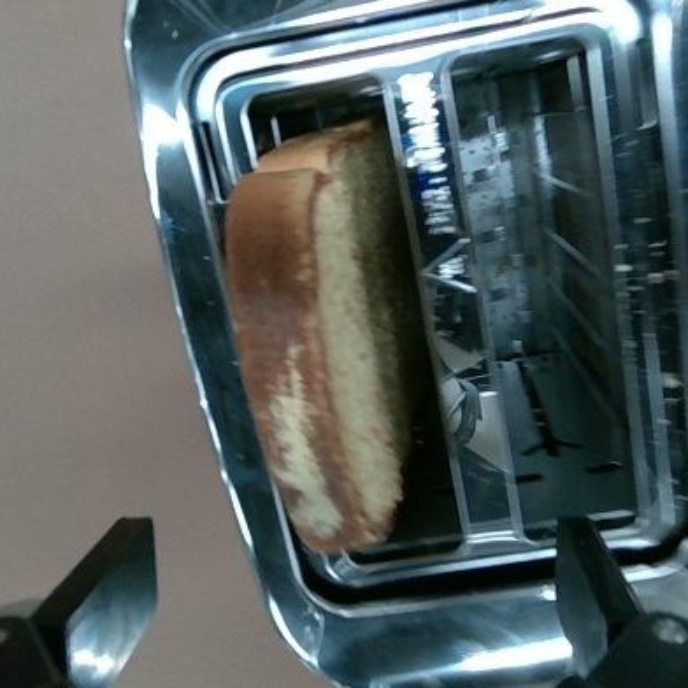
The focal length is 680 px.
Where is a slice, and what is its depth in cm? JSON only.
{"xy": [327, 315], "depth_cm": 15.0}
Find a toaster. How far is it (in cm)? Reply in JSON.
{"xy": [497, 2], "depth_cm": 16.3}
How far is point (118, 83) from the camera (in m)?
0.348
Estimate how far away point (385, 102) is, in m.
0.171
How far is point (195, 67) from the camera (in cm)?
16.8
